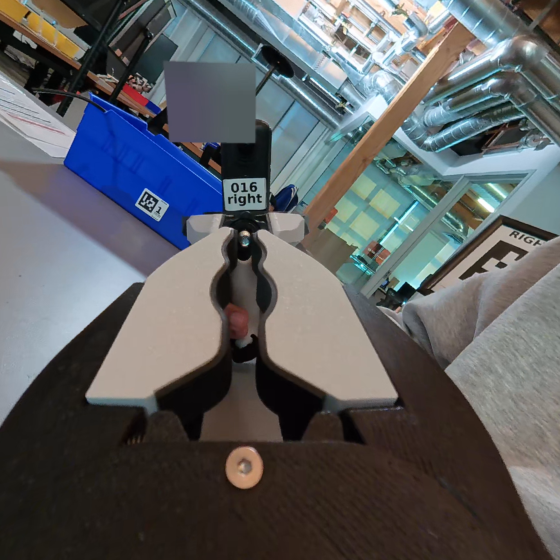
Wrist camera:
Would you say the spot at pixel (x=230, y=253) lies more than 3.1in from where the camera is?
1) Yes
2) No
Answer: 1)
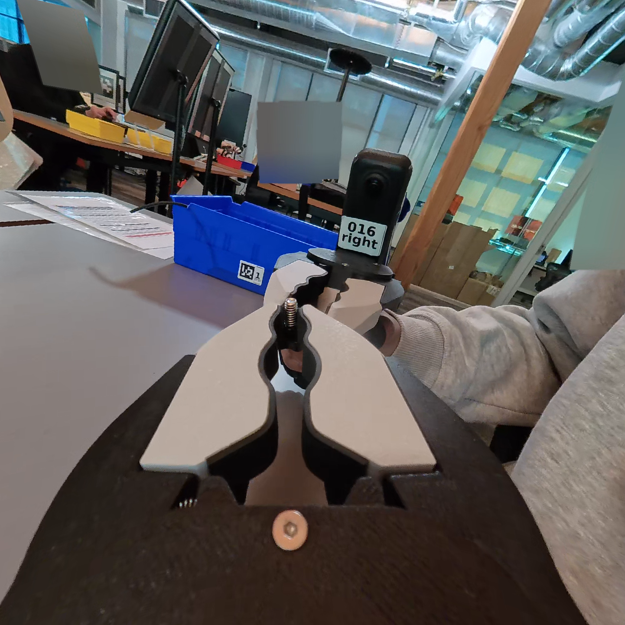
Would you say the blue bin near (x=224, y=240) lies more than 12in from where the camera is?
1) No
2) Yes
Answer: 2)
